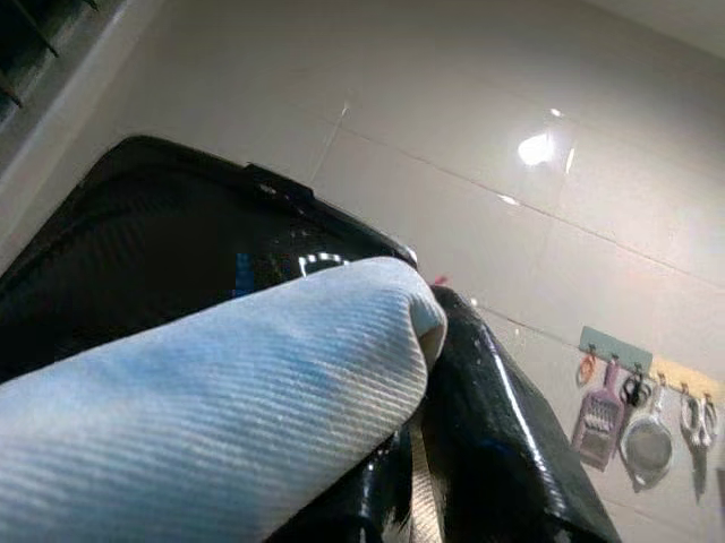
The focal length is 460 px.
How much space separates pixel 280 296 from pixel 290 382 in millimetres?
16

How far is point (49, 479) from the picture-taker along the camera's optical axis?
0.175 feet

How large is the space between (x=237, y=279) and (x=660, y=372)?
0.984m

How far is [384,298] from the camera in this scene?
0.066m

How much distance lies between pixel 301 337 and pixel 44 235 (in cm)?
69.9

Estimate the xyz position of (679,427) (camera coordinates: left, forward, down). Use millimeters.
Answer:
(-709, 1004, 360)

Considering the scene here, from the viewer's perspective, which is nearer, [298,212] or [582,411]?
[298,212]

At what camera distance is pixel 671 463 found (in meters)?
0.983

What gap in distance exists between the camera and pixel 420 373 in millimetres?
64

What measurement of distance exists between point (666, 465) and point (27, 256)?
1.247 metres

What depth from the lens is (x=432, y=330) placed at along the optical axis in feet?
0.219

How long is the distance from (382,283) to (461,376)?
0.057ft

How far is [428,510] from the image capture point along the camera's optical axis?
0.068m

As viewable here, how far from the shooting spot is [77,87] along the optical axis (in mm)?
1084

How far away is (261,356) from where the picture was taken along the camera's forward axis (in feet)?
0.191

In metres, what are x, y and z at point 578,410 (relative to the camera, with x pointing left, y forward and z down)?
(-0.485, 1.003, 0.321)

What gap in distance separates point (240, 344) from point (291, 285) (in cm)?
1.5

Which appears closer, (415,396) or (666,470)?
(415,396)

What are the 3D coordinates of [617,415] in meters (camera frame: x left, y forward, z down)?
(-0.574, 1.004, 0.335)

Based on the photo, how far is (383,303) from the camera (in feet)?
0.213

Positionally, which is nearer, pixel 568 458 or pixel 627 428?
pixel 568 458

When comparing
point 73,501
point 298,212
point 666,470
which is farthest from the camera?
point 666,470

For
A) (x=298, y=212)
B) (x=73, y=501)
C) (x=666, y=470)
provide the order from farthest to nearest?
(x=666, y=470) → (x=298, y=212) → (x=73, y=501)
